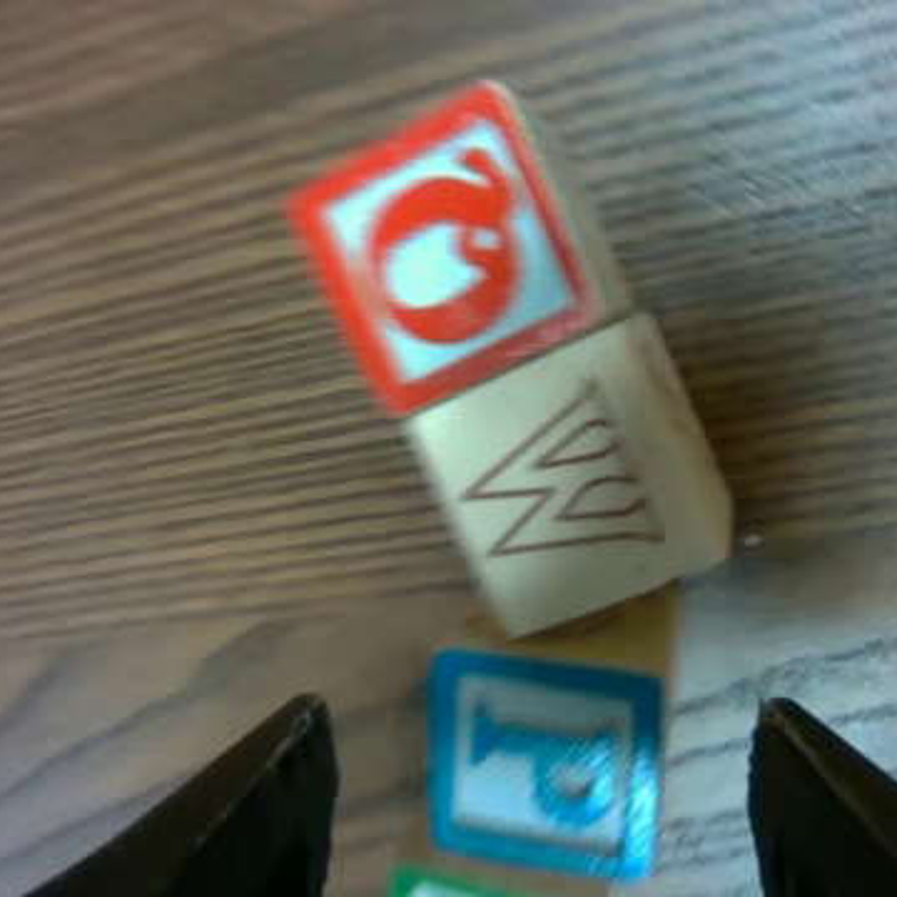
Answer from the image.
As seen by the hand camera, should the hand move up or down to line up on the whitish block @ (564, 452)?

up

